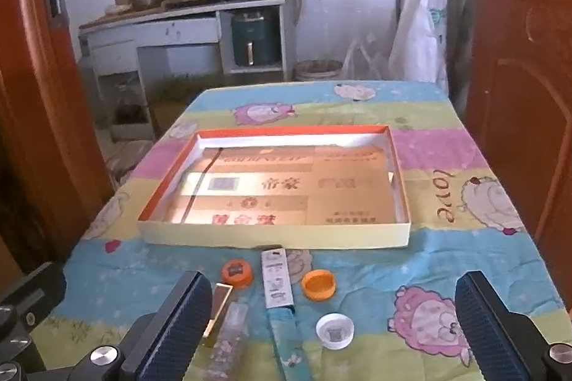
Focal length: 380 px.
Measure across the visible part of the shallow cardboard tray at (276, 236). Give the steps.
Physical size: about 31.1 cm
Opposite edges: (155, 190), (403, 185)
Size in the image = sqrt((403 - 155)^2 + (190 - 185)^2) = 248 px
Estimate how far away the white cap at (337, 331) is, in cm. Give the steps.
Physical size: about 3.2 cm
Opposite edges: (315, 331), (354, 331)
Size in the image = 354 - 315 = 39 px
Distance = focal length * physical size / size in the image = 380 * 3.2 / 39 = 31.2 cm
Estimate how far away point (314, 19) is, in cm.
216.1
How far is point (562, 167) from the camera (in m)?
0.706
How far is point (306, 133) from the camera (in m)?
0.568
